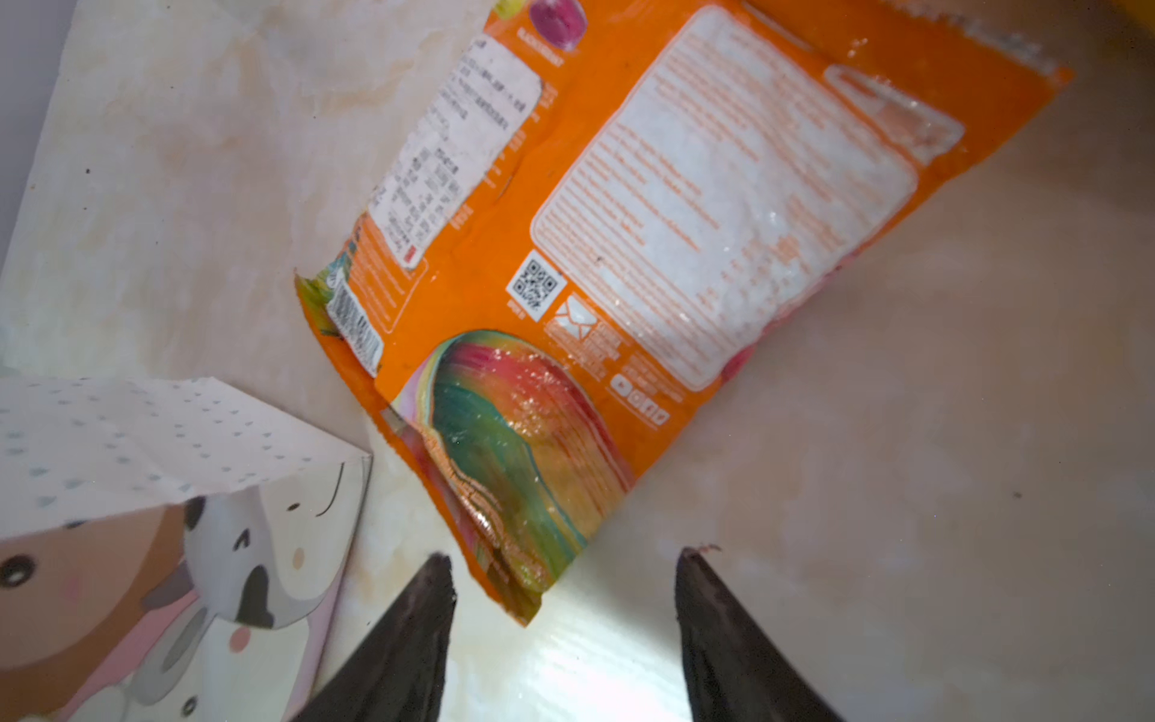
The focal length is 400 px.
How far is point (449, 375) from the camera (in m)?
0.11
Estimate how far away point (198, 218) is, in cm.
23.2
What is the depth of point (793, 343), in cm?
10.4
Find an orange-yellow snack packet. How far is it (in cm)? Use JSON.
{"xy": [651, 163], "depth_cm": 9.0}
